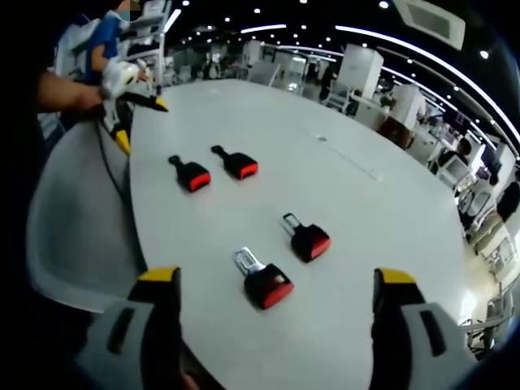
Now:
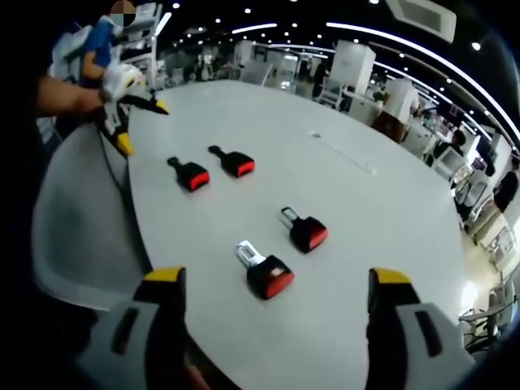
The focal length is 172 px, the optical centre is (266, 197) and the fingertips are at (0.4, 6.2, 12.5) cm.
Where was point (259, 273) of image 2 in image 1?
[259, 281]
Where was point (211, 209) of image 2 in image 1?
[211, 211]
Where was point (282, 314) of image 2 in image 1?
[280, 324]
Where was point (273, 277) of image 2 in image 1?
[276, 284]
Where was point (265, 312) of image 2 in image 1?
[262, 321]
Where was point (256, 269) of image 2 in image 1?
[255, 277]
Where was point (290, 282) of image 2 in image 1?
[289, 292]
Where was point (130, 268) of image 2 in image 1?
[125, 269]
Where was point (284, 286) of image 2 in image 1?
[283, 296]
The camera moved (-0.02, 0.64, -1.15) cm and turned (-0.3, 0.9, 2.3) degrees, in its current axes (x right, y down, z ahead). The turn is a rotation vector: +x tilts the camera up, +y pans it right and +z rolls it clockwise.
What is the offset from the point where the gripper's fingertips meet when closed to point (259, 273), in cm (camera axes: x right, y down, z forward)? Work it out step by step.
Same point in image 1: (259, 281)
Lens distortion: small
Corrected for the turn = (259, 281) rotated by (0.3, -0.9, -2.3) degrees = (260, 280)
Parallax in y = 280 - 273 = 7 px, too small to triangulate
Depth: about 20.6 cm
Right of the camera: about -0.8 cm
Down from the camera: about 9.8 cm
Offset = (right, down, depth) - fingertips = (-0.8, 9.8, 20.6) - (0.4, 6.2, 12.5) = (-1.2, 3.6, 8.1) cm
Between the fingers? no
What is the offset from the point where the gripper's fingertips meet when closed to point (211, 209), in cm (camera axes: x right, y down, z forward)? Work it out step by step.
Same point in image 1: (211, 211)
Lens distortion: small
Corrected for the turn = (211, 211) rotated by (0.3, -0.9, -2.3) degrees = (209, 212)
Parallax in y = 212 - 209 = 3 px, too small to triangulate
Depth: about 30.0 cm
Right of the camera: about -9.9 cm
Down from the camera: about 2.2 cm
Offset = (right, down, depth) - fingertips = (-9.9, 2.2, 30.0) - (0.4, 6.2, 12.5) = (-10.3, -4.0, 17.5) cm
Between the fingers? no
